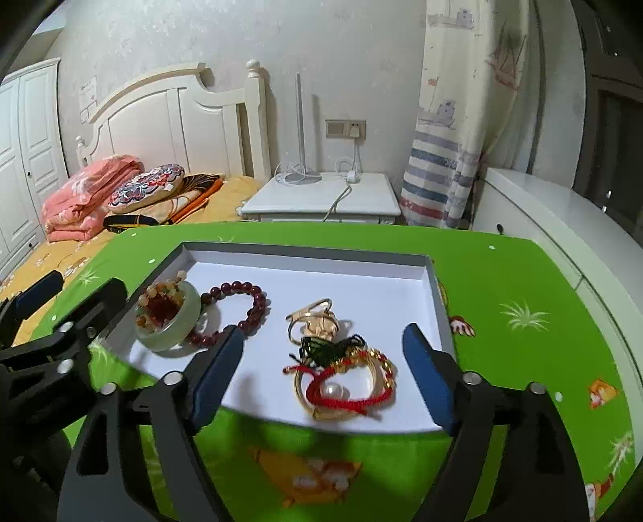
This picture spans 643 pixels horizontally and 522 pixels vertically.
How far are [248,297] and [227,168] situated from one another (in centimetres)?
105.2

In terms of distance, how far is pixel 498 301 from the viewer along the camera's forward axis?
218 mm

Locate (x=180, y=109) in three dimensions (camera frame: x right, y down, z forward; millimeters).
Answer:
(-702, -764, 889)

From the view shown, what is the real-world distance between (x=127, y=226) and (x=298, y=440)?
0.96 m

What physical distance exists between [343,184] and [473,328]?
2.670 feet

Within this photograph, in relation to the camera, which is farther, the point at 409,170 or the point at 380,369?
the point at 409,170

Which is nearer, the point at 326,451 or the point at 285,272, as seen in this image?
the point at 326,451

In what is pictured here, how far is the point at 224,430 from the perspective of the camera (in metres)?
0.13

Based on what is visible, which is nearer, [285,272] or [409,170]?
[285,272]

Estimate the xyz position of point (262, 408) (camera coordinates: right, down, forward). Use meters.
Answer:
(-0.043, 0.100, 0.149)

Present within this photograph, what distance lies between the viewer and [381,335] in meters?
0.20

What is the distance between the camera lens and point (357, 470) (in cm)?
11.3

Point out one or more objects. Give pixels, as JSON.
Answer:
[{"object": "red cord bracelet", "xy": [345, 385]}]

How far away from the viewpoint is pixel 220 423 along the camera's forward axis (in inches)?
5.40

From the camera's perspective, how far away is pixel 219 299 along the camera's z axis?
236 millimetres

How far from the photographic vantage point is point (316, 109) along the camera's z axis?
0.91m

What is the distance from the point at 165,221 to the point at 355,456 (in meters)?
0.90

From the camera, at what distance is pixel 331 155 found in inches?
40.71
